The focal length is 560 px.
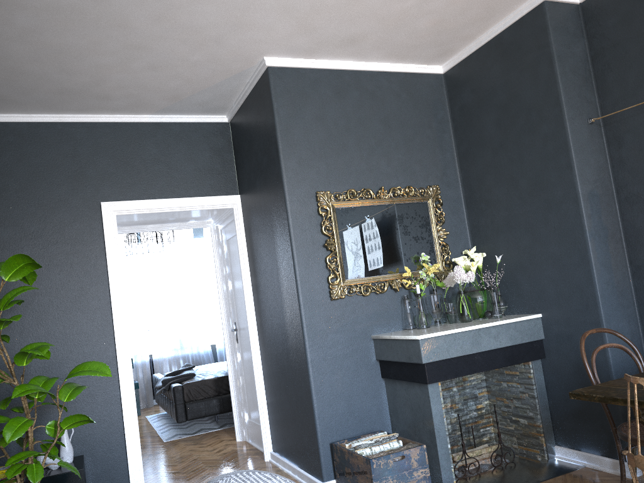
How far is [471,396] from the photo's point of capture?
4165 millimetres

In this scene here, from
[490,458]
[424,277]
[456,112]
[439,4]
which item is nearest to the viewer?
[439,4]

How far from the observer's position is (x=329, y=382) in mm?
3790

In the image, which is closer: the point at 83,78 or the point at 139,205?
the point at 83,78

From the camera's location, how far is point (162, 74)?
13.0 ft

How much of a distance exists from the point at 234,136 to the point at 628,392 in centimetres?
372

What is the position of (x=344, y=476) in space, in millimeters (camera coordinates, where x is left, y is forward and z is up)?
(-142, 3547, -1437)

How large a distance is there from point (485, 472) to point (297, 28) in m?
3.12

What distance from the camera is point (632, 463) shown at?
2023mm

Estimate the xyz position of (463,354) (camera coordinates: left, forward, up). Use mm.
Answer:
(-891, 3519, -656)

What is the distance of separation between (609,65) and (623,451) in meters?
2.45

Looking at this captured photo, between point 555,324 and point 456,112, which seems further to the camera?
point 456,112

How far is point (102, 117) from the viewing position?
179 inches

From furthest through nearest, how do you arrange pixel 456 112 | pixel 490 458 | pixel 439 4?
pixel 456 112 > pixel 490 458 > pixel 439 4

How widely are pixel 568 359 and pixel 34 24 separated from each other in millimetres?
3790

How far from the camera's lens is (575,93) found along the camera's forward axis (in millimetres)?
3527

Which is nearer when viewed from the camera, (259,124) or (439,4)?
(439,4)

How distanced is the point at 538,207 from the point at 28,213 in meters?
3.72

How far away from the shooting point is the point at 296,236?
384cm

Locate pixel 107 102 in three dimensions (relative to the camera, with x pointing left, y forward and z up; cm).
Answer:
(165, 429, 114)

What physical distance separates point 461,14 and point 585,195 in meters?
1.42

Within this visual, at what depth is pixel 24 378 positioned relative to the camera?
4085 millimetres

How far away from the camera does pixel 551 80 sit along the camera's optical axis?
3.54m
